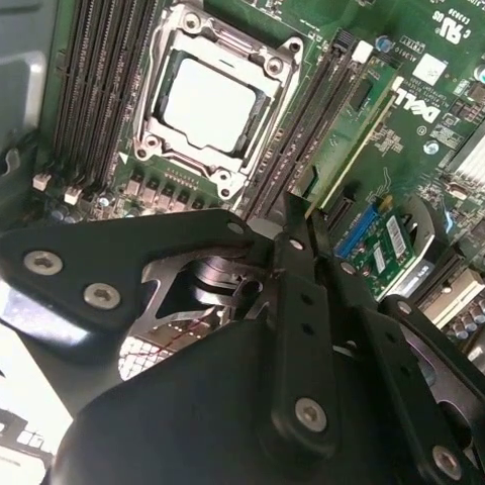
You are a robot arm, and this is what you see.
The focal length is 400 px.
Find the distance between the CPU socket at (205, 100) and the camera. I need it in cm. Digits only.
21.6
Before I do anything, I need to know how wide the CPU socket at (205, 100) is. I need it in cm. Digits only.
7.6
